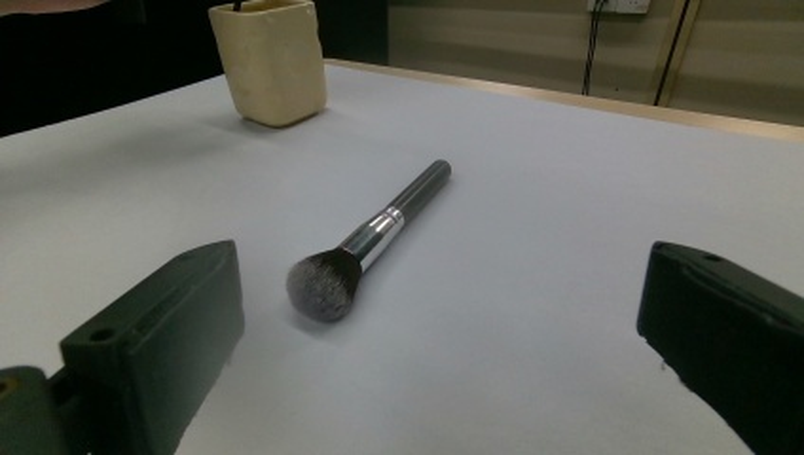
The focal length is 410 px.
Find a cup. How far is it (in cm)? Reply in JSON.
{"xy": [266, 33], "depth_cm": 36.8}
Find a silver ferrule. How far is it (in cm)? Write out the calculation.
Pixel: (372, 236)
Edge pixels: (364, 224), (385, 245)
Size in the image = sqrt((385 - 364)^2 + (245 - 224)^2) = 30 px
Physical size: about 1.8 cm
Distance from the camera = focal length * physical size / size in the image = 410 * 1.8 / 30 = 24.6 cm
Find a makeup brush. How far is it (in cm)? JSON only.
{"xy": [325, 277], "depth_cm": 20.0}
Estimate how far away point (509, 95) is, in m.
0.468
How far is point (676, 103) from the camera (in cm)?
130.5
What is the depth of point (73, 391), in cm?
5.5
